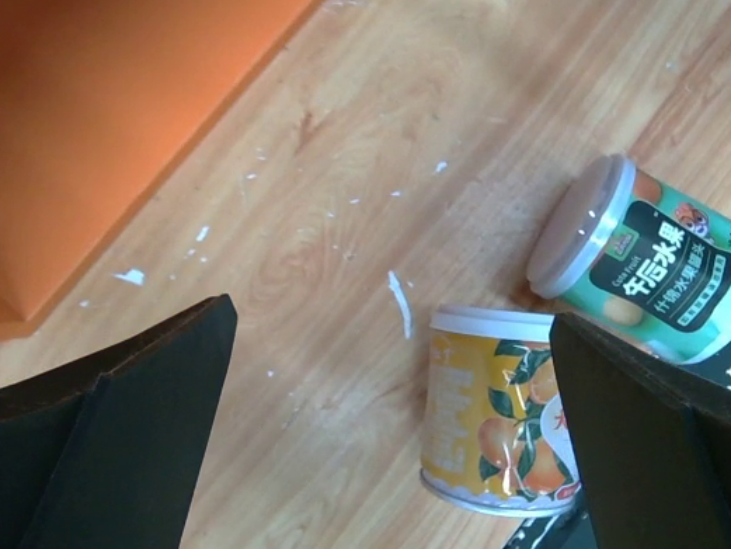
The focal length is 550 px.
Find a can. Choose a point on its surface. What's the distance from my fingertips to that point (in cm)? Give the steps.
Where the fingertips would meet: pixel (390, 317), depth ≈ 14.9 cm
Can: pixel (498, 455), depth ≈ 20.0 cm
Ahead = object depth - fingertip depth = 20.0 - 14.9 = 5.1 cm
Right of the fingertips ≈ 3.9 cm
Down from the fingertips ≈ 5.7 cm
Straight-line distance = √(ahead² + right² + down²) = √(5.1² + 3.9² + 5.7²) = 8.6 cm
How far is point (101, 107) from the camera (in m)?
0.276
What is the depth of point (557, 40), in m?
0.280
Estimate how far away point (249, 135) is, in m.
0.282
